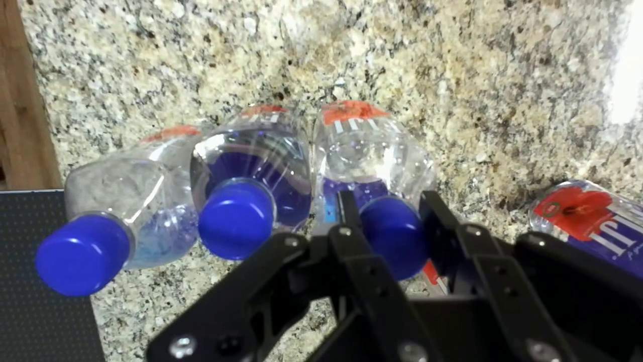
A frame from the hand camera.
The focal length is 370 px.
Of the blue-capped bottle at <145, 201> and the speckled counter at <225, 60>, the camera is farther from the speckled counter.
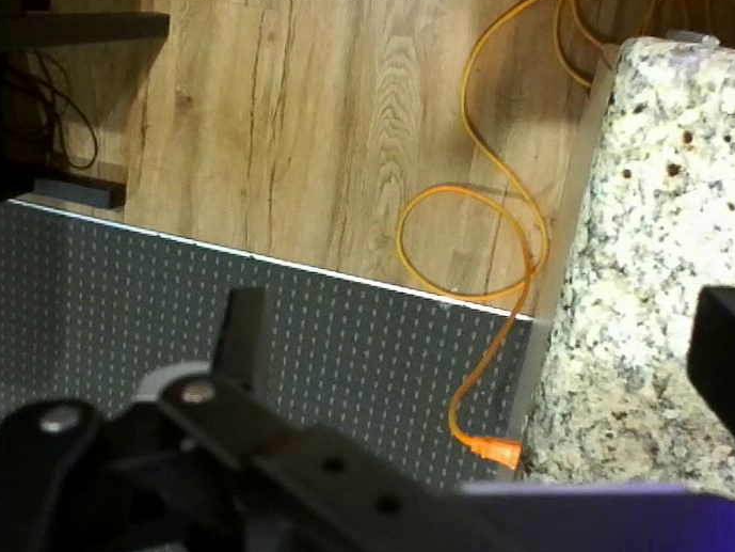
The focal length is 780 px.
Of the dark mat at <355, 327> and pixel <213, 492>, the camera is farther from the dark mat at <355, 327>.
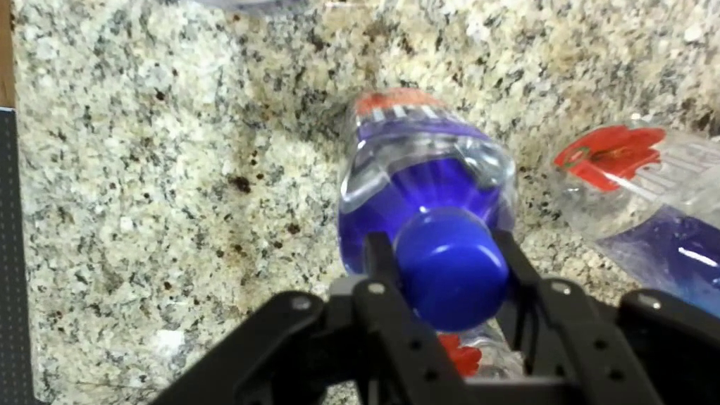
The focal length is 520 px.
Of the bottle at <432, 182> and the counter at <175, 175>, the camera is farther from the counter.
